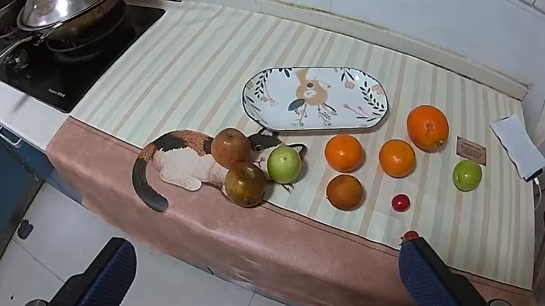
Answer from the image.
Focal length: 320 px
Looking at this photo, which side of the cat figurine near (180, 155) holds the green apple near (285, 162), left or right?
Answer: right
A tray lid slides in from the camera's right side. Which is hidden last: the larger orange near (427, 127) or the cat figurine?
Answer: the cat figurine
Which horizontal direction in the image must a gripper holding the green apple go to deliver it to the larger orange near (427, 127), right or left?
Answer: right
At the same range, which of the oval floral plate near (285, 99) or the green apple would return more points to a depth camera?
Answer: the oval floral plate
